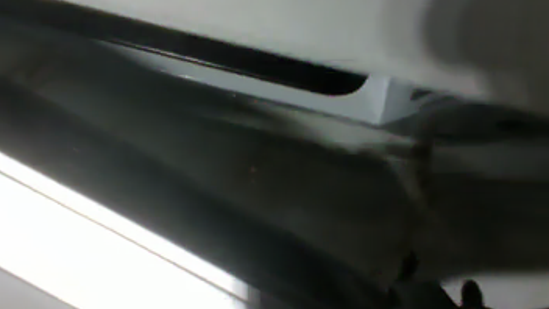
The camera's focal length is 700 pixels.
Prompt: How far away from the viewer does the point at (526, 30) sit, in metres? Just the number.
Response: 0.199

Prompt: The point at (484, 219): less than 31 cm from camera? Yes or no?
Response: no

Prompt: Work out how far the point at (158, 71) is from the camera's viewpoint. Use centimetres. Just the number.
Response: 43.9

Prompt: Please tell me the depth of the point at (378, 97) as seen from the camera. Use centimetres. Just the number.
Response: 41.3

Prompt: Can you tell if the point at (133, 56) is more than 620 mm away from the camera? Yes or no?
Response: no

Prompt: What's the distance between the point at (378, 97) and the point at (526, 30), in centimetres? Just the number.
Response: 21.4

